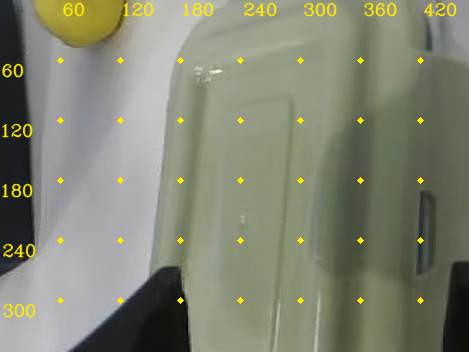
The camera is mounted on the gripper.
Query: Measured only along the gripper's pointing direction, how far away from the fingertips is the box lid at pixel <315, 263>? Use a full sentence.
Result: In the gripper's forward direction, the gap from the tips to the box lid at pixel <315, 263> measures 0.028 metres.
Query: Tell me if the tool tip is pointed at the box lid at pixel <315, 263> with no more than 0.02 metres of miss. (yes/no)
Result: yes
